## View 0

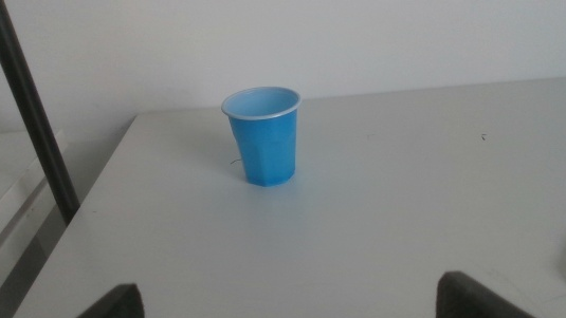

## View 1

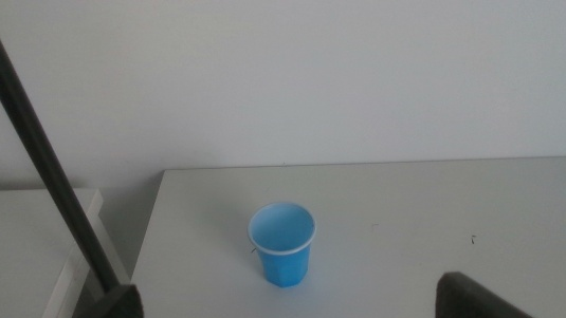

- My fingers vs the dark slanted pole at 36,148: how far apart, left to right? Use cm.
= left: 21.0
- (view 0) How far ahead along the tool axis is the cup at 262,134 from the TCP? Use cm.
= 30.5
